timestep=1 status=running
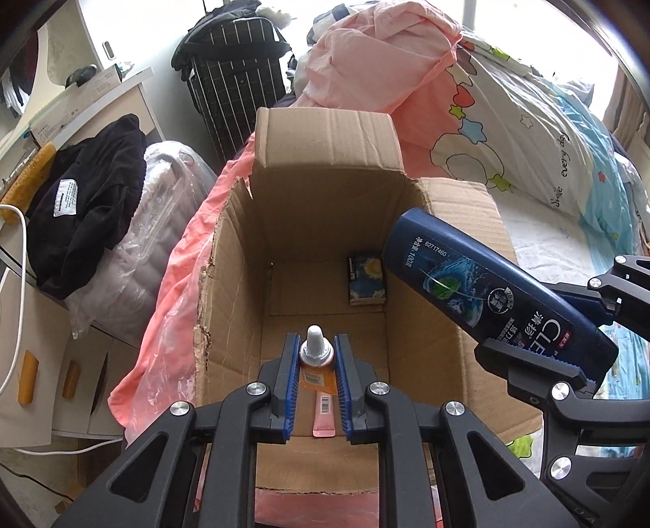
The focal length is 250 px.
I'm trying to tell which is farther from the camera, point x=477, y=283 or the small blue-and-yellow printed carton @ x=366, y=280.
The small blue-and-yellow printed carton @ x=366, y=280.
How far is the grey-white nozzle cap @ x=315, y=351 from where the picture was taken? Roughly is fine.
4 inches.
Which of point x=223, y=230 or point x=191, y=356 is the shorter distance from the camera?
Point x=223, y=230.
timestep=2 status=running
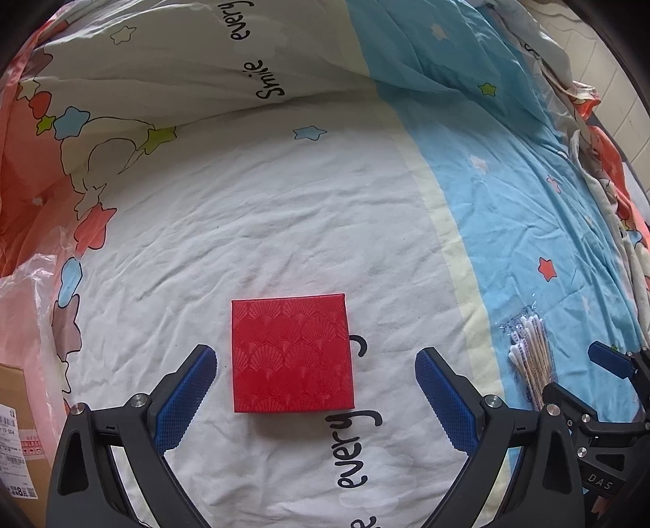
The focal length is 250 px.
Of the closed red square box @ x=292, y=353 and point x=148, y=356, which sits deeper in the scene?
Point x=148, y=356.
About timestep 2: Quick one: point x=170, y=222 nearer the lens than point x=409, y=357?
Nope.
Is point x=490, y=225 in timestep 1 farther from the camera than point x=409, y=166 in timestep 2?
Nope.
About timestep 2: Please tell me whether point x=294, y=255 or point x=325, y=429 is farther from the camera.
Point x=294, y=255.
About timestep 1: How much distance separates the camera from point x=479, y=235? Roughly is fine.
7 inches.
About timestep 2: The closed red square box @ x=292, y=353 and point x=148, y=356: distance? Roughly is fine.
5 inches.
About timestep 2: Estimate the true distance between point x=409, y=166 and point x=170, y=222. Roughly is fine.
9 inches.
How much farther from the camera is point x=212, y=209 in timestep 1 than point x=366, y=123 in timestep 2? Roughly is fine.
5 inches.
